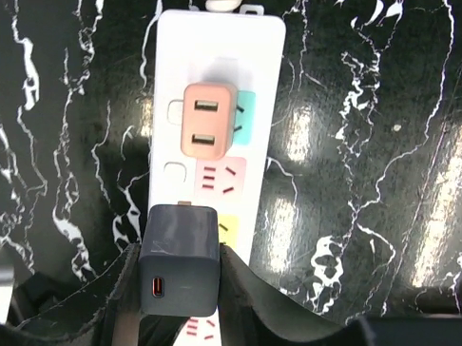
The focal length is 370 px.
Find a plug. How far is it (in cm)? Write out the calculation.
Location: (210, 103)
Edges: (205, 158), (211, 83)
Span in pixels = sqrt((211 - 205)^2 + (158 - 83)^2) = 75 px
True span ≈ 4.0 cm
Depth = focal length * true span / span in pixels = 370 * 4.0 / 75 = 19.7 cm
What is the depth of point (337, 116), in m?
0.26
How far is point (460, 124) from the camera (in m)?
0.24
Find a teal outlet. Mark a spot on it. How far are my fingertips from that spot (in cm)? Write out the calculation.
Where the fingertips would meet: pixel (179, 255), depth ≈ 14.9 cm
Teal outlet: pixel (246, 98), depth ≈ 23.5 cm
Forward = object depth - fingertip depth = 23.5 - 14.9 = 8.6 cm
Right of the fingertips ≈ 4.2 cm
Down from the fingertips ≈ -8.8 cm
Total distance = sqrt(forward^2 + right^2 + down^2) = sqrt(8.6^2 + 4.2^2 + (-8.8)^2) = 13.0 cm
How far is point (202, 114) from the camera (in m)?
0.20
